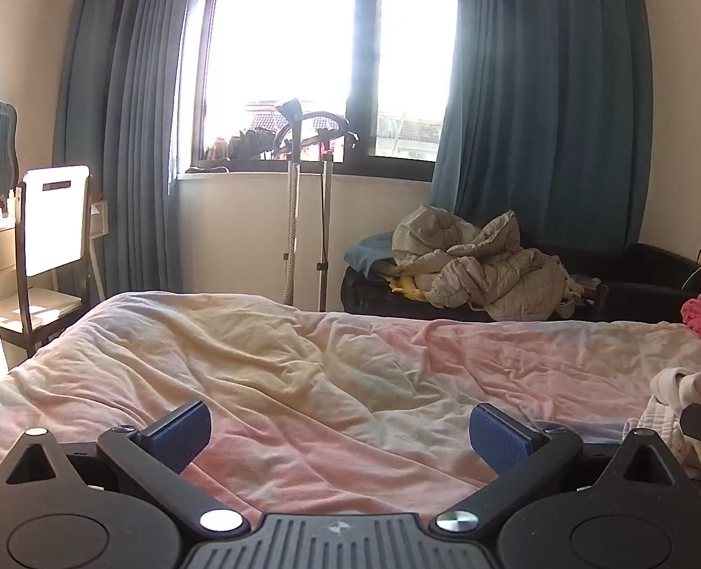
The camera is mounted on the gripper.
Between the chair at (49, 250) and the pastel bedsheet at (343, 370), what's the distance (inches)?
About 45.5in.
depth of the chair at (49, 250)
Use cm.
About 106.1cm.
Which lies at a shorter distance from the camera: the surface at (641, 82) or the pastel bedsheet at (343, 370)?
The pastel bedsheet at (343, 370).
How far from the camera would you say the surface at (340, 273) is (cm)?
About 177.0cm.
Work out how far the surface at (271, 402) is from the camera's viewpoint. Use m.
About 0.429m.
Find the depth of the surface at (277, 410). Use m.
About 0.423m.
